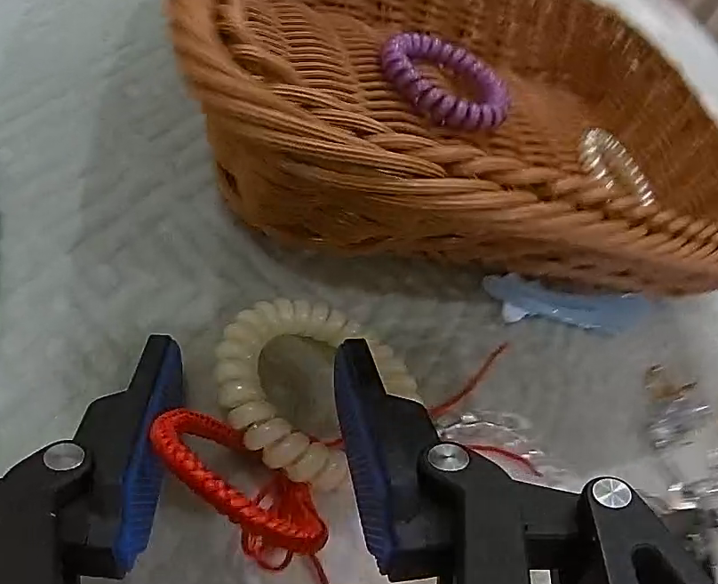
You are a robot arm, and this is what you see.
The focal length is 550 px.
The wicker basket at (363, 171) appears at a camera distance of 0.092 m.
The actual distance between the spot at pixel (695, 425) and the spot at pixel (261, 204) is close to 0.212 m.
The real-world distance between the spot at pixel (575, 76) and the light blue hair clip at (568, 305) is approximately 0.176 m.
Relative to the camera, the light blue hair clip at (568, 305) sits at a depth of 0.192 m.
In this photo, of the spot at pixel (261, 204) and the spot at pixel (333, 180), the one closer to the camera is the spot at pixel (333, 180).
